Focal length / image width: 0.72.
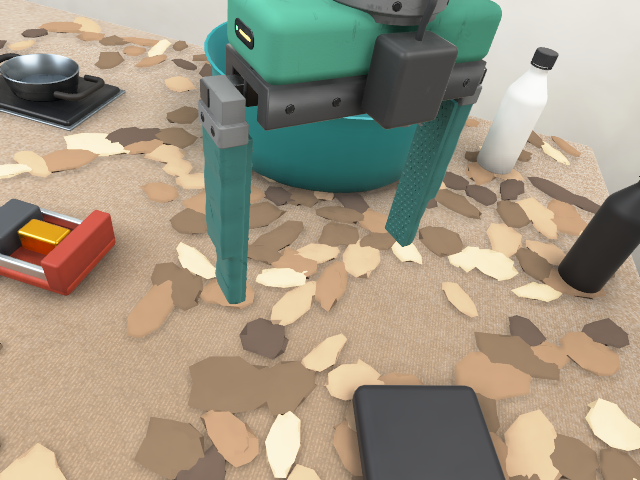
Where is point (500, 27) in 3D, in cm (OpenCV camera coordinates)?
(45.5, -53.6, 117.4)

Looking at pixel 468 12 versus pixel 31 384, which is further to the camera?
pixel 31 384

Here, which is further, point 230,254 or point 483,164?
point 483,164

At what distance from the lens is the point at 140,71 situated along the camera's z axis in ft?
2.864

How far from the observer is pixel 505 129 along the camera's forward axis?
73.9 cm

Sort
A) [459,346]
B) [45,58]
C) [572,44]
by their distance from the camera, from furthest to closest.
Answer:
[572,44] > [45,58] > [459,346]

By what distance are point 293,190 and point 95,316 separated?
1.024 ft

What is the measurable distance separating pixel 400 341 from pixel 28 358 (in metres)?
0.363

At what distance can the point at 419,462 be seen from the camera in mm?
383

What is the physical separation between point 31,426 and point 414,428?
32.1cm

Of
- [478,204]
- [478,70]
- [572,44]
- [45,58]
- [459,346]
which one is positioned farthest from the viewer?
[572,44]

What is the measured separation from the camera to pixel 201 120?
0.220 m

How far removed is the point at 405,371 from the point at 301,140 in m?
0.317

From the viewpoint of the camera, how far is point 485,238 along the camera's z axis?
659 millimetres

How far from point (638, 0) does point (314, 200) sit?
977 mm

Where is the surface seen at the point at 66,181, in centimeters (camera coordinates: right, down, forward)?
(-33.5, -7.7, 61.5)

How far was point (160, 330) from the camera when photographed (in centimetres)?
47.1

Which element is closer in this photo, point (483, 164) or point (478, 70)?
point (478, 70)

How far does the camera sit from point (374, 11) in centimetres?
18.9

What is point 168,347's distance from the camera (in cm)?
45.8

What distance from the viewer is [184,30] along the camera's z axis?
4.567 ft

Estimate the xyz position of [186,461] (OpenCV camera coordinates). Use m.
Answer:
(-0.109, 0.181, 0.381)

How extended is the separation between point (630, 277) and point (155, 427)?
63.0 cm
